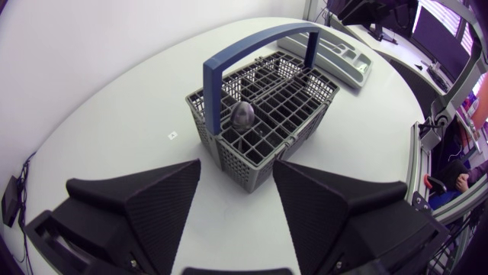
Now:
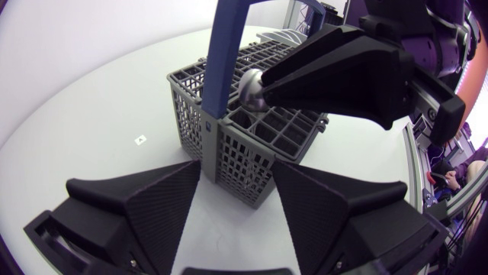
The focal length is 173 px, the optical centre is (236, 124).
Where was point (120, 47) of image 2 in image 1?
[147, 49]
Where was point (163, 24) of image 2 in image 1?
[185, 24]
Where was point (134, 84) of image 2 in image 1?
[163, 86]
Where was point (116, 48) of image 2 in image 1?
[143, 50]
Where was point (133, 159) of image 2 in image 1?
[165, 151]
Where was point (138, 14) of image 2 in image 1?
[160, 18]
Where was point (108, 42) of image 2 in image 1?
[135, 46]
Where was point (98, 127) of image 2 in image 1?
[135, 125]
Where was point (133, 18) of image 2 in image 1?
[156, 22]
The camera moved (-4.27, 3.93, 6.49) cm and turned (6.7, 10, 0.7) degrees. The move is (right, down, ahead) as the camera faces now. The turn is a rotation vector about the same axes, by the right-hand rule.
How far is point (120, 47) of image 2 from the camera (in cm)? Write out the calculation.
Same point in image 1: (147, 49)
Lens distortion: too large to triangulate
Estimated depth ~ 43.6 cm
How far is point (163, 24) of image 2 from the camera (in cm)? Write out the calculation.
Same point in image 1: (185, 24)
Lens distortion: too large to triangulate
Estimated depth ~ 52.1 cm
